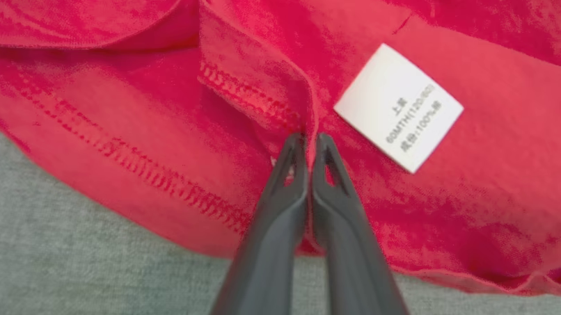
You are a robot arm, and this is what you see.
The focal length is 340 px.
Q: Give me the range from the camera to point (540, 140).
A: It's about 103 mm away.
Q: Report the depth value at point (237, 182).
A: Depth: 114 mm.
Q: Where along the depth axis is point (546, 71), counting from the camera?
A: 112 mm or so.
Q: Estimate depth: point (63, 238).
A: Roughly 98 mm.
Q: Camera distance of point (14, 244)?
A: Looks like 95 mm.
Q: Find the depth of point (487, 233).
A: Roughly 111 mm.
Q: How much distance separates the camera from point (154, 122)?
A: Close to 111 mm.
